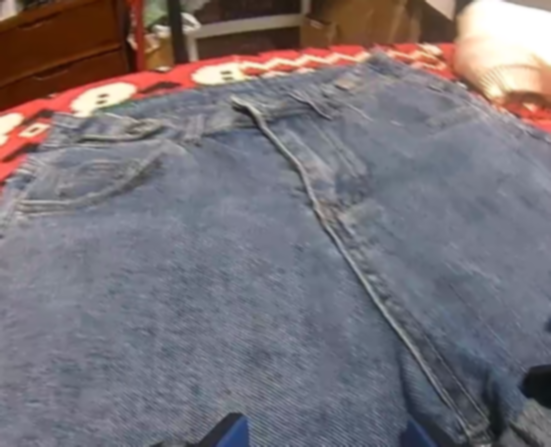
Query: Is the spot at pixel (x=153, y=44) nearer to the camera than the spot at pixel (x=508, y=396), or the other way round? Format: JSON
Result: {"value": "spot at pixel (x=508, y=396)"}
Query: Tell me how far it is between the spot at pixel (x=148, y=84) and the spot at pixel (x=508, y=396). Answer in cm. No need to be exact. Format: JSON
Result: {"value_cm": 44}
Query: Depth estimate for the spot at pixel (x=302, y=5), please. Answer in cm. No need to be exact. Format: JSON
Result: {"value_cm": 157}
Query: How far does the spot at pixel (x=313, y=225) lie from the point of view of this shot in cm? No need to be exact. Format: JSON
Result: {"value_cm": 24}
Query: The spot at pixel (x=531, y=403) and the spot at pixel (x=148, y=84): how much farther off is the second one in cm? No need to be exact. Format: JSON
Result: {"value_cm": 32}
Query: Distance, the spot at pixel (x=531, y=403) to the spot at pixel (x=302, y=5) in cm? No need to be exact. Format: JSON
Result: {"value_cm": 169}
